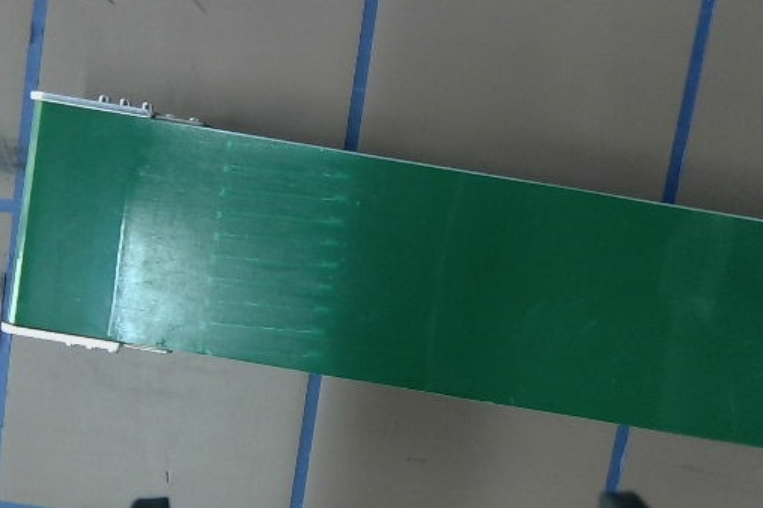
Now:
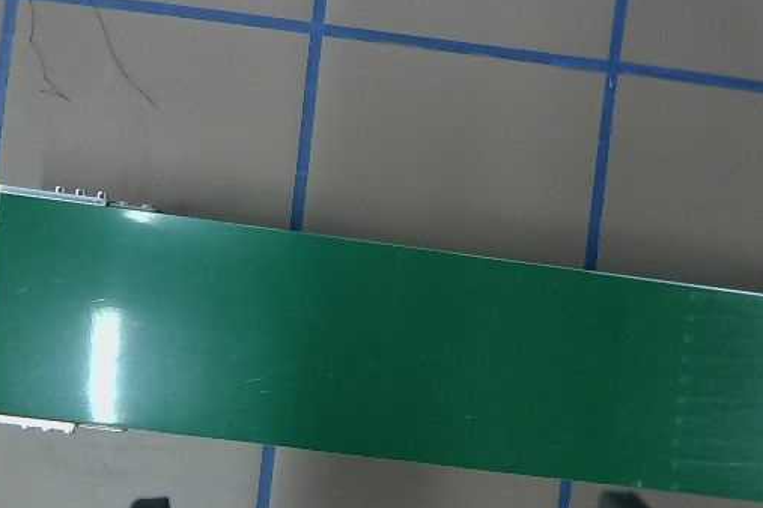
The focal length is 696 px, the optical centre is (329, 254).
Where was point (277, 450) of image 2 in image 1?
[323, 379]
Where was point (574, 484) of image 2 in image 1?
[631, 430]
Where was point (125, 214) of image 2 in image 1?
[171, 127]
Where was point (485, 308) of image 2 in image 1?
[553, 241]
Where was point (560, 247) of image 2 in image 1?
[637, 178]
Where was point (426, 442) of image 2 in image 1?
[481, 379]
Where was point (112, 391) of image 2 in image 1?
[156, 311]
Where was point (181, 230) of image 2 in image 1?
[229, 147]
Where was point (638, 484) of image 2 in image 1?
[706, 434]
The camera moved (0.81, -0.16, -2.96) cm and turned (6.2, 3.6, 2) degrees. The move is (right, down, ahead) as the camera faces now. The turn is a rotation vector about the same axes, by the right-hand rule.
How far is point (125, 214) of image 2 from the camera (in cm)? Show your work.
Same point in image 1: (171, 127)
Lens distortion: small
Without the rotation = (171, 127) rotated by (-6.2, -3.6, -2) degrees = (124, 209)
Shift in y = 209 − 214 = -5 px, too small to triangulate
Estimated depth ≈ 47.6 cm
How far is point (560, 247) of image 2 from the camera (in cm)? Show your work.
Same point in image 1: (637, 178)
Lens distortion: small
Without the rotation = (637, 178) rotated by (-6.2, -3.6, -2) degrees = (583, 245)
Shift in x = 583 − 560 = 23 px
Pixels from centre = 583 − 329 = 254 px
Depth = (focal length × move right − pixels from centre × move ahead) ÷ shift = (696 × 0.81 − 254 × (-2.96)) ÷ 23 = (563.76 − (-751.84)) ÷ 23 = 1315.6 ÷ 23 = 57.2 cm
